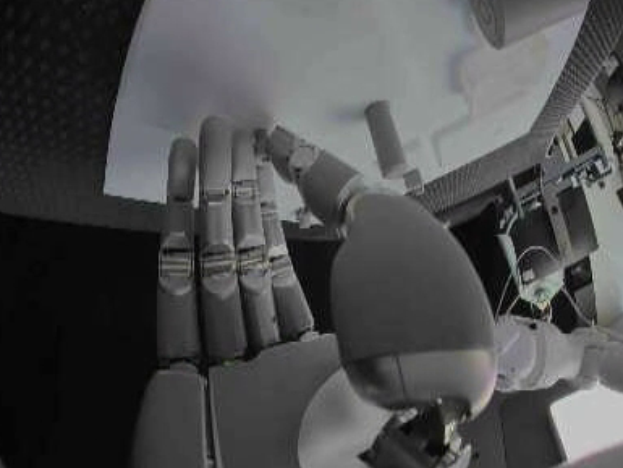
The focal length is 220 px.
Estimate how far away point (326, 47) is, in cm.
9.6
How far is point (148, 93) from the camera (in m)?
0.082
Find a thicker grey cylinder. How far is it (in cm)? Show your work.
Location: (389, 148)
Opposite edges: (375, 103), (396, 176)
Span in pixels = √((396 − 375)² + (176 − 103)²) = 76 px
Real span ≈ 4.0 cm
Distance from the camera = focal length × real span / span in pixels = 220 × 4.0 / 76 = 11.6 cm
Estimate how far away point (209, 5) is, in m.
0.063
